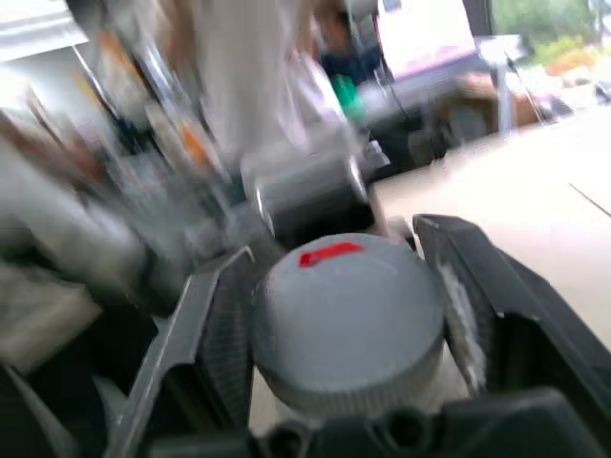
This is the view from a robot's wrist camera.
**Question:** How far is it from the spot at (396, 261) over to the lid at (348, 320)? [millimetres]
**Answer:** Approximately 19 mm

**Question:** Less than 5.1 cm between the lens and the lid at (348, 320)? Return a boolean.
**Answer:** False

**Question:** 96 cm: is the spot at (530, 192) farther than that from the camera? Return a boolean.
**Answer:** False

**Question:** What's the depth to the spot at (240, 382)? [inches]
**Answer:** Approximately 3.0 in

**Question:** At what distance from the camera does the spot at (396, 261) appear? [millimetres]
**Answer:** Approximately 89 mm

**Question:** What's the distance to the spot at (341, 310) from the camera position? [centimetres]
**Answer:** Approximately 8.3 cm

